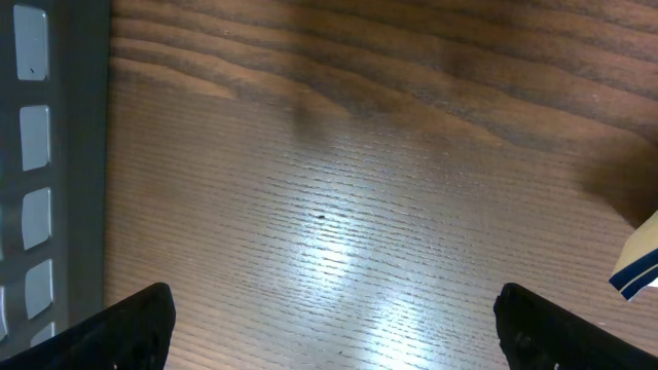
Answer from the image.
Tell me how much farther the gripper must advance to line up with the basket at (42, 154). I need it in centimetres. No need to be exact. about 6 cm
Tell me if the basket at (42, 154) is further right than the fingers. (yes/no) no
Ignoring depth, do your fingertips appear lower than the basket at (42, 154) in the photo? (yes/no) yes
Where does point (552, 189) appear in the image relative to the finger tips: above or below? above
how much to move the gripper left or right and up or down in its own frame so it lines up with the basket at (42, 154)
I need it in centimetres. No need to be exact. 12 cm left, then 2 cm up
